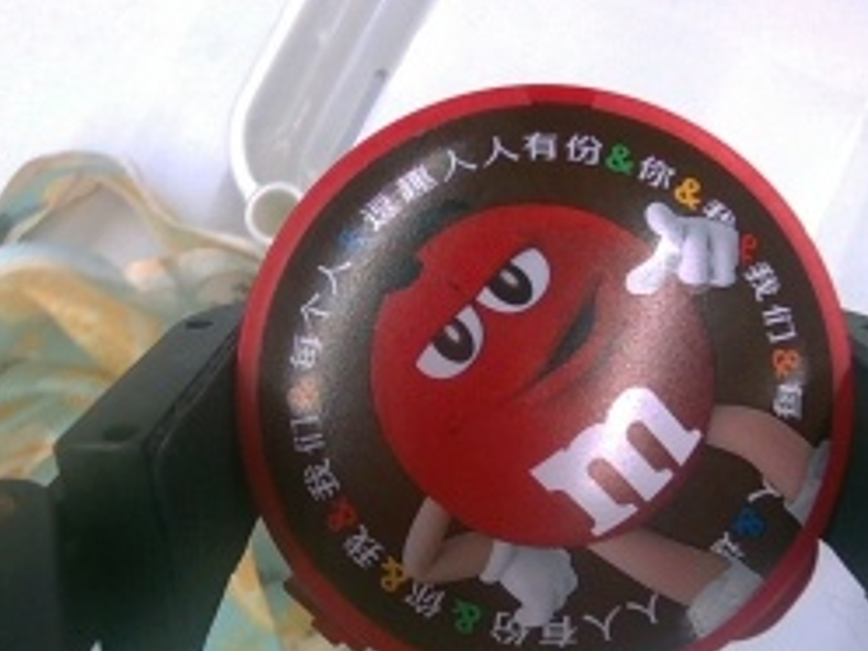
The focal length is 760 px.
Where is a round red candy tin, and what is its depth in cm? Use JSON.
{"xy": [544, 411], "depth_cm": 8.6}
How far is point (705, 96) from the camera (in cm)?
22.1
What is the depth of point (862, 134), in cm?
21.6
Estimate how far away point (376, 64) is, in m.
0.230
